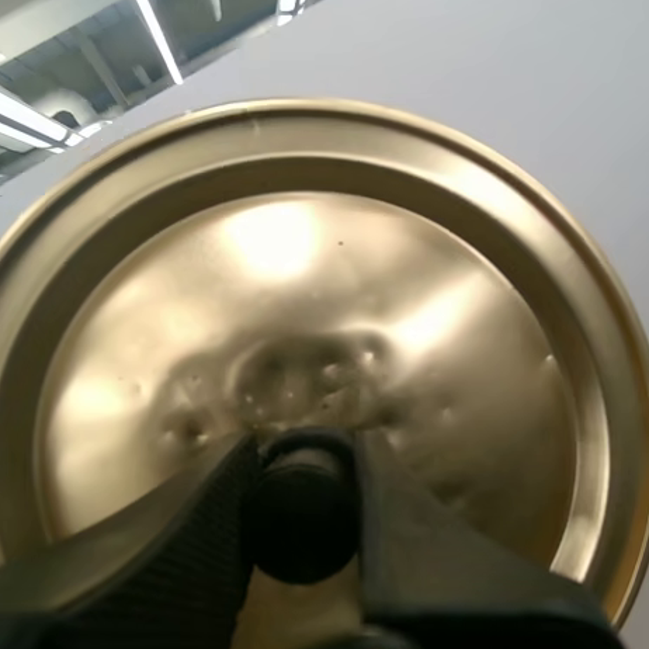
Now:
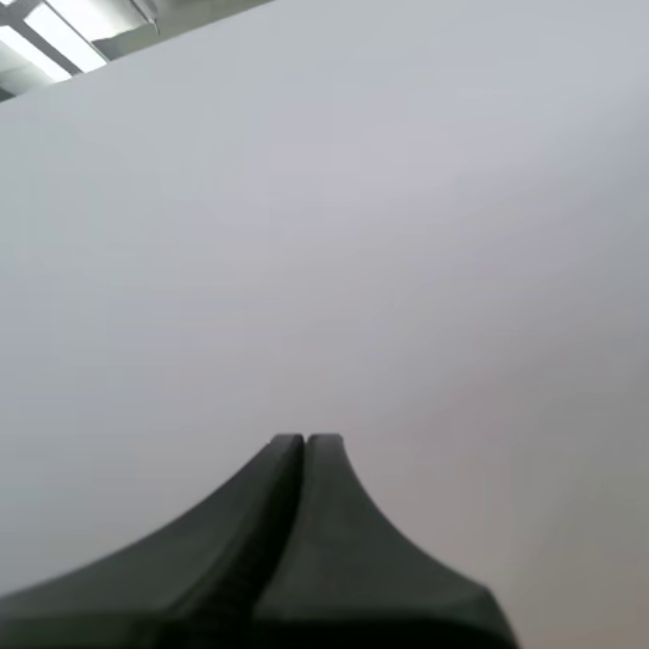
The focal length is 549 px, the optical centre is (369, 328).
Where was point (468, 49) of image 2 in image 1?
[446, 114]
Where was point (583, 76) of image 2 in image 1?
[582, 124]
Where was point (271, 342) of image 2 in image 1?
hidden
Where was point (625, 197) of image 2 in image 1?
[637, 256]
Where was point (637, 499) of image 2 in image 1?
out of view
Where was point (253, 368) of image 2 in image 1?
hidden
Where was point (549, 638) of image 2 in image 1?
out of view
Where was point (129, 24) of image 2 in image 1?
out of view
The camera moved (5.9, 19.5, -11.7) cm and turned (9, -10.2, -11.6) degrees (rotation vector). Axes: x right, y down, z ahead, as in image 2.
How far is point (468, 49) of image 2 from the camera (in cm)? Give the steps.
Same point in image 1: (446, 114)
Lens distortion: small
With the camera's turn undone = (446, 114) rotated by (-9, 10.2, 11.6) degrees = (577, 230)
Disparity in y = 230 - 49 = 181 px
Pixels from centre = 230 - 328 = -98 px
Depth = (focal length × move down - pixels from centre × move ahead) / disparity = (549 × 19.5 - (-98) × (-11.7)) / 181 = (10705.5 - 1146.6) / 181 = 9558.9 / 181 = 52.8 cm
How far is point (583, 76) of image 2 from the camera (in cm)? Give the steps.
Same point in image 1: (582, 124)
Lens distortion: small
With the camera's turn undone = (582, 124) rotated by (-9, 10.2, 11.6) degrees = (723, 261)
Disparity in y = 261 - 76 = 185 px
Pixels from centre = 261 - 328 = -67 px
Depth = (focal length × move down - pixels from centre × move ahead) / disparity = (549 × 19.5 - (-67) × (-11.7)) / 185 = (10705.5 - 783.9) / 185 = 9921.6 / 185 = 53.6 cm
